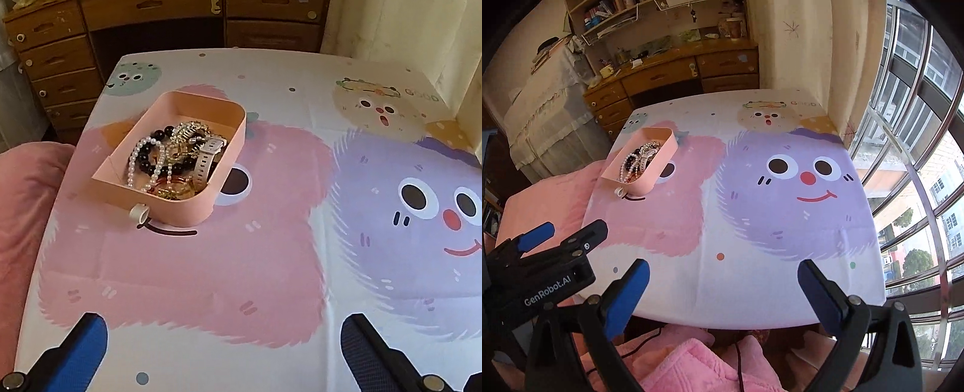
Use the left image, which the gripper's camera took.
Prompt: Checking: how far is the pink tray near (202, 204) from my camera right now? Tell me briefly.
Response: That's 32 cm.

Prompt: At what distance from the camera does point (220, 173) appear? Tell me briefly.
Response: The depth is 35 cm.

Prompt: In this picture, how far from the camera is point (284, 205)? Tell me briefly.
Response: Roughly 36 cm from the viewpoint.

